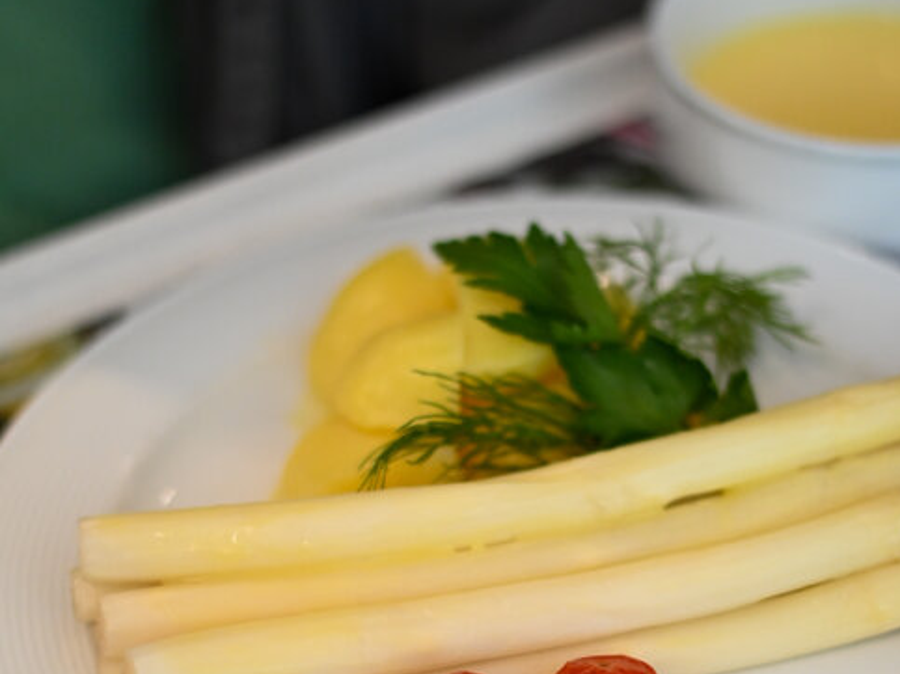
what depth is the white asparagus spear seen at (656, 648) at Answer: I'd estimate 47.6 centimetres.
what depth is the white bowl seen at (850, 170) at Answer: I'd estimate 57.1 centimetres.
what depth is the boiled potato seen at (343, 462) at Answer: I'd estimate 51.6 centimetres.
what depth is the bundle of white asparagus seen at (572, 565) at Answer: I'd estimate 48.8 centimetres.
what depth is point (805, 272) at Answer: I'd estimate 56.5 centimetres.
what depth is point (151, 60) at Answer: I'd estimate 70.5 centimetres.
